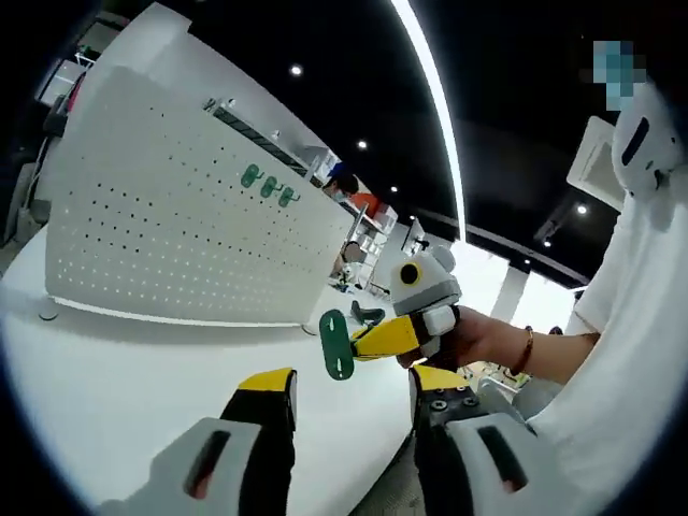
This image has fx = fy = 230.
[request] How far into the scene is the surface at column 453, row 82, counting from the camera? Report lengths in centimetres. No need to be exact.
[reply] 155 centimetres
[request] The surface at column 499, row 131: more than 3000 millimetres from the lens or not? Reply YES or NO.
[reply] NO
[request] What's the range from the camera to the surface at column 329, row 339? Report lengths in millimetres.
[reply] 131 millimetres
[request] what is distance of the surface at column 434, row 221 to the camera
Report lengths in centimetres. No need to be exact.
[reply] 546 centimetres
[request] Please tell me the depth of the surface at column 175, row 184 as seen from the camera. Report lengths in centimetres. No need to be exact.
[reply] 27 centimetres
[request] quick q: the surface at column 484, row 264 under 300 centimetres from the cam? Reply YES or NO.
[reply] NO
